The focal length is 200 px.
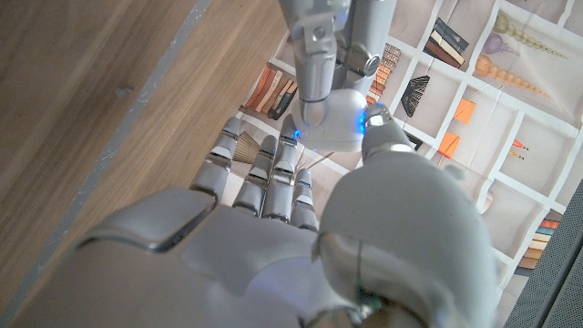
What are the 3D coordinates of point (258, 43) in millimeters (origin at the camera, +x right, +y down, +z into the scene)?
(-86, -274, 469)

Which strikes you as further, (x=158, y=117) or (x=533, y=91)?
(x=533, y=91)

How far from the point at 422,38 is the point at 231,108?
53.1 centimetres

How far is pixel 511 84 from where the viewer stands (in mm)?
521

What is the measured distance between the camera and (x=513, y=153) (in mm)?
519

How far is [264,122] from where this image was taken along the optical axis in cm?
53.9

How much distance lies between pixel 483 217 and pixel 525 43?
42.7cm

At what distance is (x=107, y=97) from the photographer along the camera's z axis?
0.803ft

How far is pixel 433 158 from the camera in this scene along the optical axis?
526 mm

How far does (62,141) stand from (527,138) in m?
0.91

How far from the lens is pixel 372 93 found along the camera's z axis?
543 millimetres

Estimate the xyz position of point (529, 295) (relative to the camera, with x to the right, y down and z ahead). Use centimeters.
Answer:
(113.1, 55.5, 97.7)

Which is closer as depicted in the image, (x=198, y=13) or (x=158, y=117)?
(x=198, y=13)

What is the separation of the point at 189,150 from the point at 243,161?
137 millimetres

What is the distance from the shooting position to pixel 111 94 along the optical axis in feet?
0.81

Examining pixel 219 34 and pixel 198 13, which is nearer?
pixel 198 13

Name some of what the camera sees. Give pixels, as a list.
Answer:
- case (330, 123)

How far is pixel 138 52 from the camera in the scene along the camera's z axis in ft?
0.81
